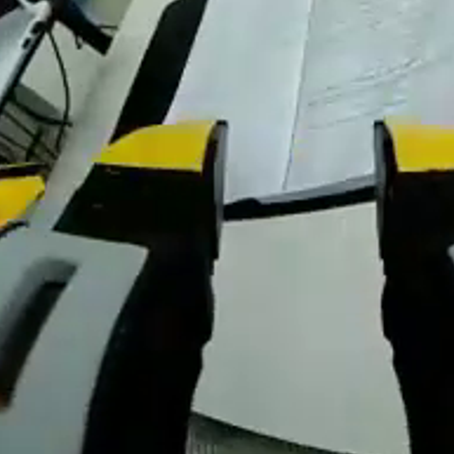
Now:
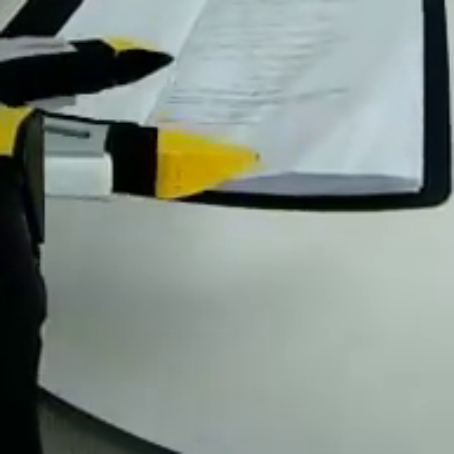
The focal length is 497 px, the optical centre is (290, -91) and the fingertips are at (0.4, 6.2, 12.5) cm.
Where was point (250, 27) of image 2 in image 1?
[364, 4]
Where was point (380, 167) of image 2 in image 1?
out of view
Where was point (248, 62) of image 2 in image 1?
[373, 41]
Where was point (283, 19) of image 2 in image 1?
out of view
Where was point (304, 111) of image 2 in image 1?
[447, 73]
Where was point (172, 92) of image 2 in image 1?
[310, 97]
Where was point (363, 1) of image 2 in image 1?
out of view
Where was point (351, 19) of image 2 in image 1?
out of view
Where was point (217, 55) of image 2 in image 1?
[341, 44]
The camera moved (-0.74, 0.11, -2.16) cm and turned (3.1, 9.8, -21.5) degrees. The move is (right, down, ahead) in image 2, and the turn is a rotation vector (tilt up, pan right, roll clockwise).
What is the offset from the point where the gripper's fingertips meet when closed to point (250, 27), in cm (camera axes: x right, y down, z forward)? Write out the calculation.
Match in image 1: (364, 4)
Lens distortion: too large to triangulate
Depth: about 38.0 cm
Right of the camera: about -3.1 cm
Down from the camera: about 9.2 cm
Offset = (right, down, depth) - fingertips = (-3.1, 9.2, 38.0) - (0.4, 6.2, 12.5) = (-3.5, 3.0, 25.5) cm
Between the fingers? no
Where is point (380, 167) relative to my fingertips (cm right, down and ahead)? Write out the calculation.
Match in image 1: out of view, so can't triangulate
Depth: about 23.1 cm
Right of the camera: about 4.7 cm
Down from the camera: about 13.4 cm
Offset = (right, down, depth) - fingertips = (4.7, 13.4, 23.1) - (0.4, 6.2, 12.5) = (4.3, 7.2, 10.6) cm
Between the fingers? no
